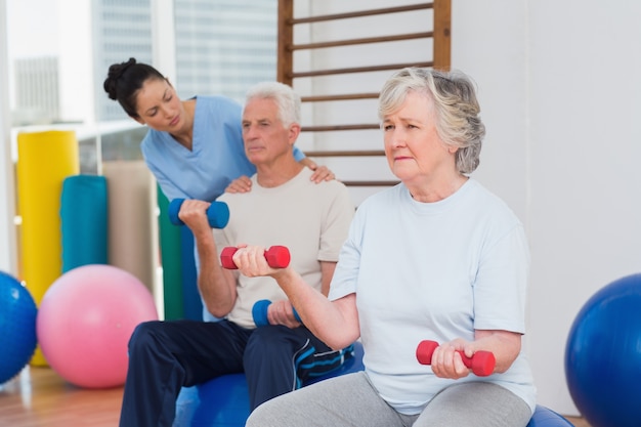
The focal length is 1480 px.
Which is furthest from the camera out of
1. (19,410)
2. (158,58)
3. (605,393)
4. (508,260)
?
(158,58)

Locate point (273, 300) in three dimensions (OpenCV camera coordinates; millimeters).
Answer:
(-129, 241, 4089)

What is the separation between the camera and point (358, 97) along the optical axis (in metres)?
5.58

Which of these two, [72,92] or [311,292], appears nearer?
[311,292]

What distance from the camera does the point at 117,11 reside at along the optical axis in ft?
24.2

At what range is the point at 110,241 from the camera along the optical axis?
6929 millimetres

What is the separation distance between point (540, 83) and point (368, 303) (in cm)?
244

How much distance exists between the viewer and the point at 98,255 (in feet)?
22.4

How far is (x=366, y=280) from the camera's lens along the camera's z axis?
288 cm

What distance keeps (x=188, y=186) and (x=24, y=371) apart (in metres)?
2.49

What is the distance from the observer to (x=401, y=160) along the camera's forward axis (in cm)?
282

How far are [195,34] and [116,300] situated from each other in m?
1.76

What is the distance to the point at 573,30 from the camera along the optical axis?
5012mm

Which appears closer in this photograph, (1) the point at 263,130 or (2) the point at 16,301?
(1) the point at 263,130

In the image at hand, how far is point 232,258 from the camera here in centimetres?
261

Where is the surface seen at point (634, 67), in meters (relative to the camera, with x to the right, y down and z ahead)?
(1.04, -0.48, 4.87)

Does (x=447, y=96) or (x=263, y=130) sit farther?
(x=263, y=130)

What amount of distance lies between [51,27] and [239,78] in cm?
110

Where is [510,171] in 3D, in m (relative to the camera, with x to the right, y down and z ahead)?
(0.67, -0.15, 5.19)

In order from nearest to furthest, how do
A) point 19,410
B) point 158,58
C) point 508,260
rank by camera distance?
1. point 508,260
2. point 19,410
3. point 158,58

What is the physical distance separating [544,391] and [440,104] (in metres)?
2.62

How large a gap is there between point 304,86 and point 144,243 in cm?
135

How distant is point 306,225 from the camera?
4.12 m
